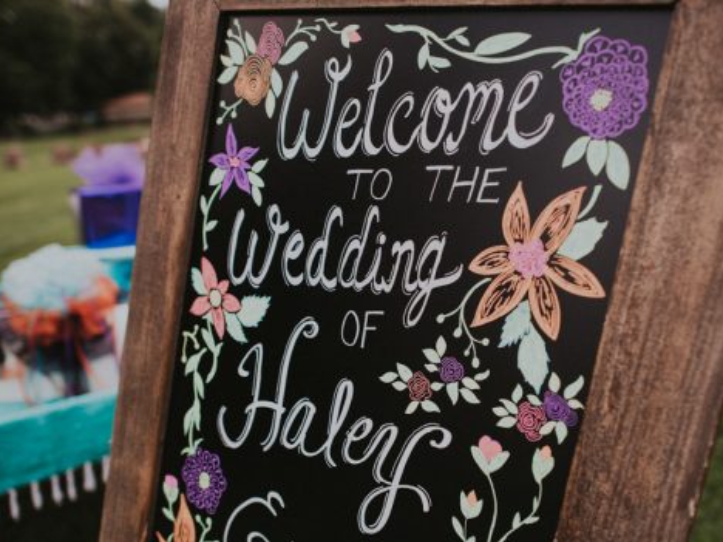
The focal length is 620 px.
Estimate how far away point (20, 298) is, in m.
1.192
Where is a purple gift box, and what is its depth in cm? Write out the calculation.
Pixel: (110, 193)
Endpoints: (107, 246), (112, 144)
Size in pixels = sqrt((112 - 107)^2 + (246 - 144)^2) = 102 px
Real size ≈ 31.0 cm
Distance from the camera = focal length * real size / size in pixels = 620 * 31.0 / 102 = 188.4 cm
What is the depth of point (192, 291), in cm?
75.1
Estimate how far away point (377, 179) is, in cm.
65.5
